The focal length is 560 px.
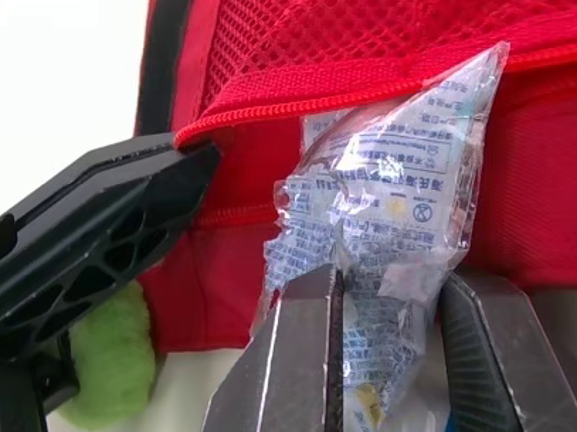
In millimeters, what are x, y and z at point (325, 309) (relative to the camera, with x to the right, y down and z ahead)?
(5, 13, 75)

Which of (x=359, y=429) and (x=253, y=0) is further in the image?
(x=253, y=0)

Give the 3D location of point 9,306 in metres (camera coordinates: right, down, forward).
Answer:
(-0.068, 0.022, 0.139)

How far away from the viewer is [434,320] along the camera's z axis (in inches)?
3.67

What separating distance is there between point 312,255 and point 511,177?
0.127 feet

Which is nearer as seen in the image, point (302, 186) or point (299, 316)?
point (299, 316)

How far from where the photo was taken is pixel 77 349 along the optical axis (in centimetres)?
16.7

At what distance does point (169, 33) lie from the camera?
203mm

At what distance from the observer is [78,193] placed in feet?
0.46

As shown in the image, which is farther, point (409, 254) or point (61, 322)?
point (61, 322)

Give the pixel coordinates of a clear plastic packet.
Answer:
[400,196]

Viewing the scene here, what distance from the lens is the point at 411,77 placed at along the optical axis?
10.7cm

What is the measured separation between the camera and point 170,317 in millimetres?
174

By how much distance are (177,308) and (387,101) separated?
96mm

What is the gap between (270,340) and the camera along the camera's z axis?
2.77 inches

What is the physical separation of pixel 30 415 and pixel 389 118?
0.12 meters

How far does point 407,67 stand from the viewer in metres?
0.11
